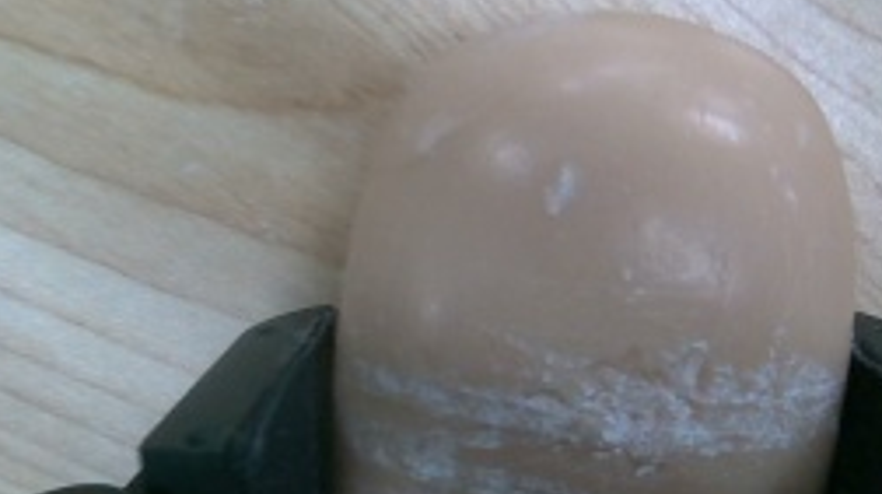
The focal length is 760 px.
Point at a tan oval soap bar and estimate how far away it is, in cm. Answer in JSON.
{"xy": [596, 306], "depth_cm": 6.7}
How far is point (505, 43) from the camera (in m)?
0.070
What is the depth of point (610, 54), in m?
0.068
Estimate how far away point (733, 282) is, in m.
0.068
